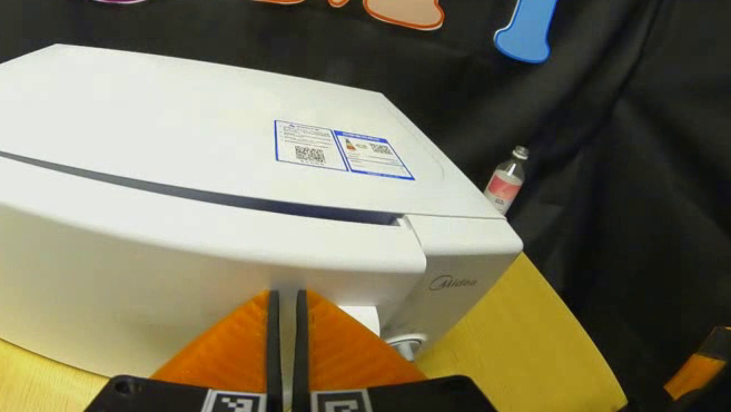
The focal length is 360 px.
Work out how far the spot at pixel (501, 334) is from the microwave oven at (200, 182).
approximately 42.3 centimeters

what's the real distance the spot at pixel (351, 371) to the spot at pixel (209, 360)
approximately 4.2 centimeters

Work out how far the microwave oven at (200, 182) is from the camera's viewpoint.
approximately 13.7 centimeters

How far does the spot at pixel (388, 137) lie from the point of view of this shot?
approximately 24.8 centimeters

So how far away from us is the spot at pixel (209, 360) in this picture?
approximately 9.3 centimeters

